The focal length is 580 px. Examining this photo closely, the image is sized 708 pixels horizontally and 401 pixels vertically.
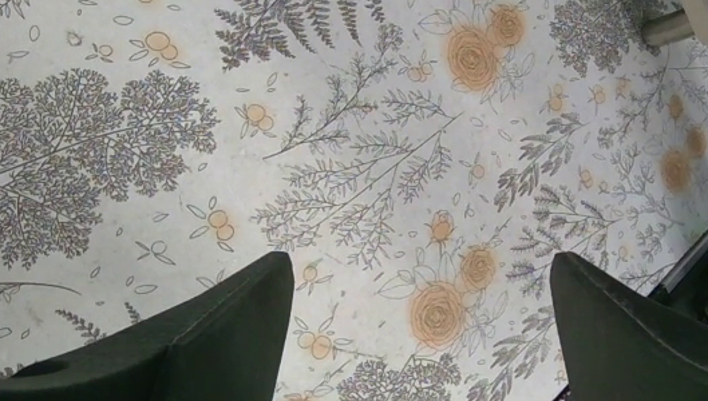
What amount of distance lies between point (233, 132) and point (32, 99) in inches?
3.57

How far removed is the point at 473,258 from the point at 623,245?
0.143 metres

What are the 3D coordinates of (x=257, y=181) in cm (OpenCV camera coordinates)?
(-5.1, -1.1, 32.3)

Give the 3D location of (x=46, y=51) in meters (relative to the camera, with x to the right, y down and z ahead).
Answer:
(-0.142, -0.070, 0.288)

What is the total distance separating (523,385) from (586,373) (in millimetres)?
296

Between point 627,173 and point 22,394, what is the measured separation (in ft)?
1.492

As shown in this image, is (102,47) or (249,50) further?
(249,50)

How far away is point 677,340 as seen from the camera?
80 mm

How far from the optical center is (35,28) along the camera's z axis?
0.286 m

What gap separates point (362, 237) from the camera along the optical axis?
1.129ft

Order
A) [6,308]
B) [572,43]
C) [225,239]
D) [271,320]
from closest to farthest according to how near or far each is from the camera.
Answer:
[271,320], [6,308], [225,239], [572,43]

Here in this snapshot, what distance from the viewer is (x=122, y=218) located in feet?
0.972

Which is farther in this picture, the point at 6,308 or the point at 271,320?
the point at 6,308

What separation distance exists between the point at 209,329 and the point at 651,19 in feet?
1.599

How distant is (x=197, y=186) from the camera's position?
0.310 metres

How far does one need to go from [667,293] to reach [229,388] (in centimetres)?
44.1

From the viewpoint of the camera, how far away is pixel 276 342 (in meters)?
0.135

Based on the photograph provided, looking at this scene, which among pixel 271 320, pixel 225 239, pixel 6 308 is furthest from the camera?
pixel 225 239

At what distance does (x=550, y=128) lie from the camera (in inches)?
16.00

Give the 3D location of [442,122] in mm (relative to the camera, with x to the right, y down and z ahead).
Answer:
(58, -51, 370)

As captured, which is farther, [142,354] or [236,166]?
[236,166]

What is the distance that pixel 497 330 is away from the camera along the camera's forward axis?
378 millimetres

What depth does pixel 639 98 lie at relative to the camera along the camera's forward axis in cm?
44.6
